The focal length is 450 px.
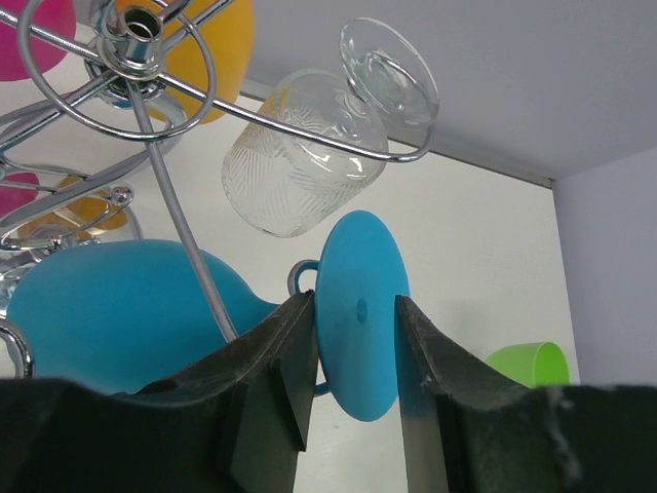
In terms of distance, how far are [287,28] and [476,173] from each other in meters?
0.446

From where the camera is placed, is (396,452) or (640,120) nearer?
(396,452)

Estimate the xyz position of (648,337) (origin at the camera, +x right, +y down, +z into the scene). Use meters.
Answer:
(0.611, 0.174, 0.790)

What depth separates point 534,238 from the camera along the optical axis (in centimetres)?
85.2

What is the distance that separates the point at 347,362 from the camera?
0.454 ft

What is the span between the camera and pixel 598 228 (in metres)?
0.884

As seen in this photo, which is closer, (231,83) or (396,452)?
(231,83)

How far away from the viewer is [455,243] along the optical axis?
71.4cm

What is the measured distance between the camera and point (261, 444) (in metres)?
0.074

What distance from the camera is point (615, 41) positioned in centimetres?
50.4

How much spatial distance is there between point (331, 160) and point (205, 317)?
9.9 cm

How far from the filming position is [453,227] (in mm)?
720

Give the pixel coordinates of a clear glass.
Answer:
(304, 171)

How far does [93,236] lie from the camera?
41.4 centimetres

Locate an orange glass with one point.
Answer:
(226, 42)

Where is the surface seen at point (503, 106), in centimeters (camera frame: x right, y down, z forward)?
(26.5, -21.2, 65.3)

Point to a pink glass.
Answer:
(11, 37)

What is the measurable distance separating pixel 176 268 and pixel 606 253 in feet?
3.086

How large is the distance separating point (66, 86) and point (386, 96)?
38.1 centimetres

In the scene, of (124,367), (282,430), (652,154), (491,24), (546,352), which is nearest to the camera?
(282,430)
